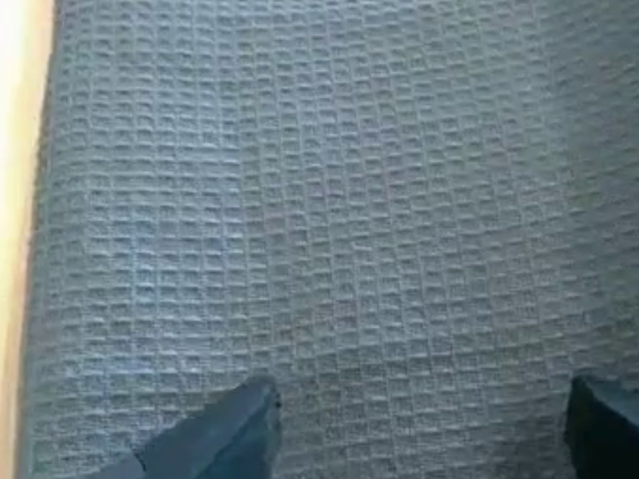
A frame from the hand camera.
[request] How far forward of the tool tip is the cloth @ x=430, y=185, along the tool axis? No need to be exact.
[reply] around 4 centimetres
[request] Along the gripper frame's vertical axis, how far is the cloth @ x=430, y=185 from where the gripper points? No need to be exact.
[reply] up by 3 centimetres
